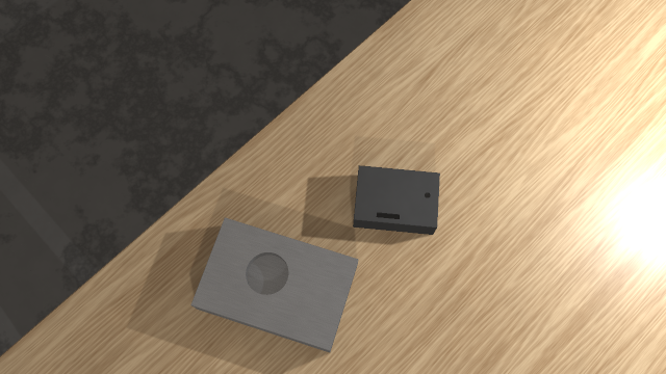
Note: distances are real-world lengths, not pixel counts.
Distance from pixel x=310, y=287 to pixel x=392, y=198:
15 cm
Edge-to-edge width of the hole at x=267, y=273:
5 cm
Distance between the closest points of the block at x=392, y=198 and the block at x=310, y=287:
5 cm
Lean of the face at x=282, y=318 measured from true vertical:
90°
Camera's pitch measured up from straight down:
18°
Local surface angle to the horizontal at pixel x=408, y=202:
0°
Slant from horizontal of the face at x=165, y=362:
0°
